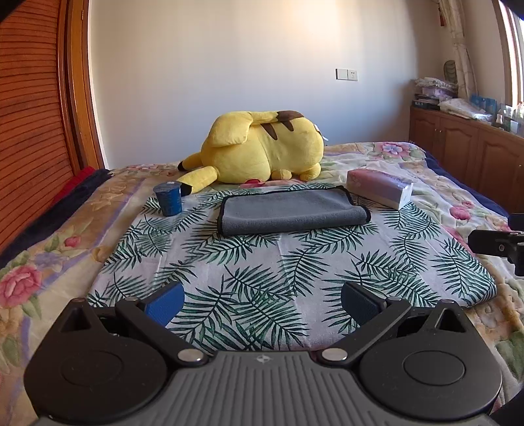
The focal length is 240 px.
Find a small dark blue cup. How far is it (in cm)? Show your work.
Position in the image: (169, 198)
Edges: (157, 202), (182, 196)
Apparent size = √((182 - 157)² + (202 - 196)²) = 26 px
Actual size ≈ 5.7 cm
Distance from the camera = focal length · actual size / apparent size = 240 · 5.7 / 26 = 52.6 cm
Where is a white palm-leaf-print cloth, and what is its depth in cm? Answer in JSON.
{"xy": [295, 272], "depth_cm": 34.9}
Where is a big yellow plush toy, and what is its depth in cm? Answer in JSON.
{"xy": [262, 152], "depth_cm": 70.4}
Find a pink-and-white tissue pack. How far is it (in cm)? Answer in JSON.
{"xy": [380, 188], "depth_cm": 51.9}
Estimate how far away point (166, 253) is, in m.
0.403
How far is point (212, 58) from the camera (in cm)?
135.2
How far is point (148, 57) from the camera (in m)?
1.274
